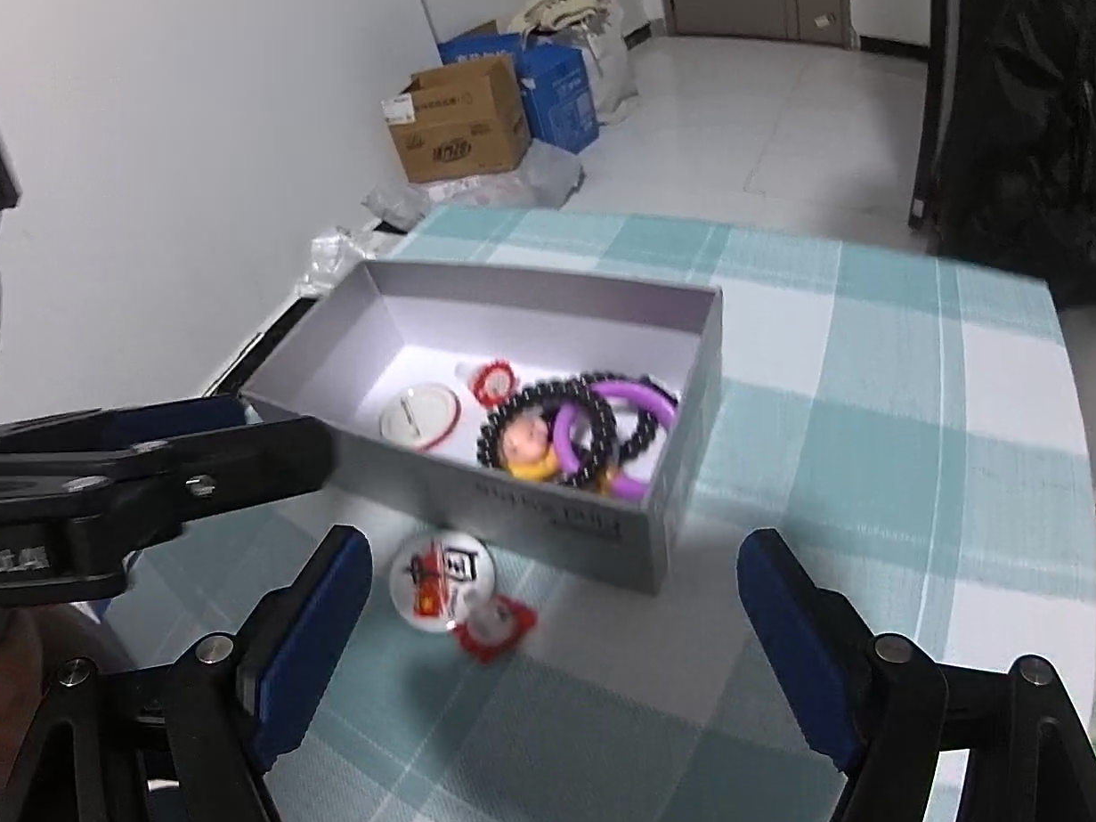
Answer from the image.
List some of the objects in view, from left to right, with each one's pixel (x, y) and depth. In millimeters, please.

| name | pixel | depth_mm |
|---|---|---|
| white plastic bag | [334, 253] | 1028 |
| gray cardboard box | [388, 326] | 290 |
| round badge | [419, 418] | 261 |
| round badge | [437, 580] | 197 |
| brown cardboard box | [457, 120] | 1025 |
| small red trinket | [491, 629] | 174 |
| black beaded bracelet | [545, 397] | 209 |
| white plastic bag | [547, 174] | 1136 |
| blue box | [559, 109] | 1236 |
| white plastic bag | [601, 41] | 1289 |
| purple ring | [622, 486] | 189 |
| black beaded bracelet | [644, 435] | 223 |

